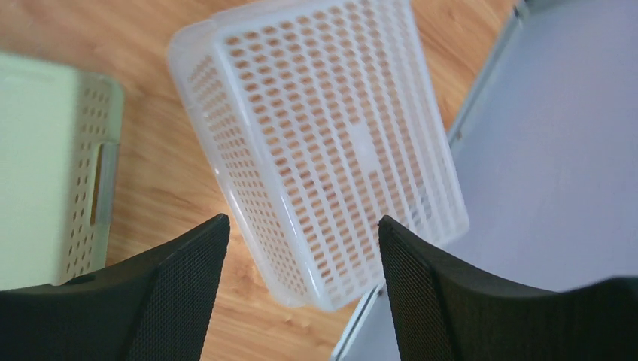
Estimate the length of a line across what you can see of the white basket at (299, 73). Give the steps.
Real span ≈ 24.6 cm
Opposite edges: (220, 183), (435, 99)
Span in pixels = √((435 − 220)² + (183 − 99)²) = 231 px
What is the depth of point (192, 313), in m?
0.106
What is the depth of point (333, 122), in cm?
29.4
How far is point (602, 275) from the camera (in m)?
0.277
